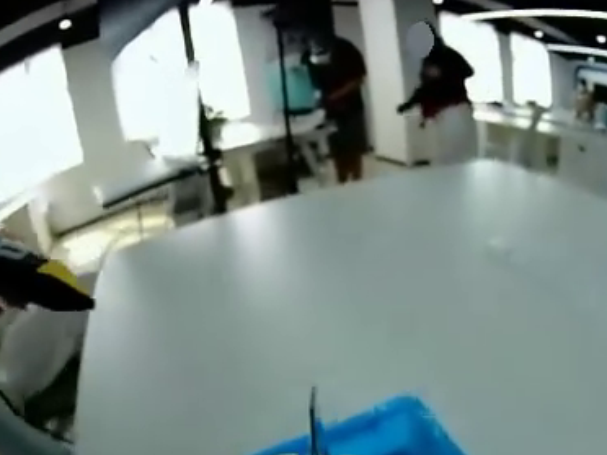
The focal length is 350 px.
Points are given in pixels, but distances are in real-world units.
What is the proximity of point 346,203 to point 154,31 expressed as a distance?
3873 mm

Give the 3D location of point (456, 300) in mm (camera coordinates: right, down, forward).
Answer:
(179, 81, 370)

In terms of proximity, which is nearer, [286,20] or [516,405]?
[516,405]

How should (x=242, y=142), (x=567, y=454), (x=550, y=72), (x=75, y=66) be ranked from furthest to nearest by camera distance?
1. (x=550, y=72)
2. (x=75, y=66)
3. (x=242, y=142)
4. (x=567, y=454)

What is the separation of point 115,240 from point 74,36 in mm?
2542

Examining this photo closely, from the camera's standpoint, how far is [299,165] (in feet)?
7.629

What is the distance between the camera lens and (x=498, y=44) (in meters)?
4.307

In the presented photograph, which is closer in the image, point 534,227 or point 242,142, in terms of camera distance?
point 534,227

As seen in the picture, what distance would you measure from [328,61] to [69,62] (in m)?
3.090

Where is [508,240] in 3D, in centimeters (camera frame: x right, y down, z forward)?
(33.4, 1.0, 49.8)

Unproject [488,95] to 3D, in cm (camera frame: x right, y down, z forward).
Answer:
(278.5, -216.6, 454.3)

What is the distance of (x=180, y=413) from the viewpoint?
265 millimetres

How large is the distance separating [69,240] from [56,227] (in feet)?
1.224

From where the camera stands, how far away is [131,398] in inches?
11.21

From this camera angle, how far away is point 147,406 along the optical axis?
0.897 feet

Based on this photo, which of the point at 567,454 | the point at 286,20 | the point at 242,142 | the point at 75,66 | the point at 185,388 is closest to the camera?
the point at 567,454

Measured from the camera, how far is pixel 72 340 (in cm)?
74.9

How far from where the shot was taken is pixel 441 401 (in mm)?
244

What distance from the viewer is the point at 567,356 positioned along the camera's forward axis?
255 millimetres

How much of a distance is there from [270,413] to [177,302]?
9.54 inches

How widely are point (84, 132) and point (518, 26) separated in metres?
6.454

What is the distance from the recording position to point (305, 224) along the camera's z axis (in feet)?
2.132

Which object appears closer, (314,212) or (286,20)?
(314,212)
